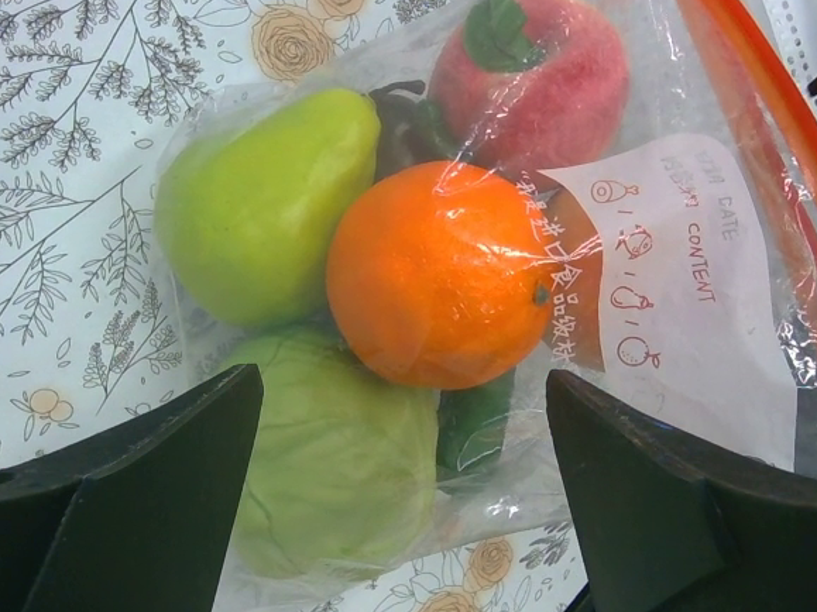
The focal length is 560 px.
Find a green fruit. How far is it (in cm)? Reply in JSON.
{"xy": [250, 206], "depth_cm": 17.2}
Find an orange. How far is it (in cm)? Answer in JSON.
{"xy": [440, 262], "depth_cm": 15.1}
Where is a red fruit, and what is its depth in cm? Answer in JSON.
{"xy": [551, 114], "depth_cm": 18.5}
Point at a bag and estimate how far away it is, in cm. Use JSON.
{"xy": [576, 174], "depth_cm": 16.6}
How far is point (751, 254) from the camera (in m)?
0.161
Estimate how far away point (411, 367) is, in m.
0.164
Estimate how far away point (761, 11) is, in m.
0.395
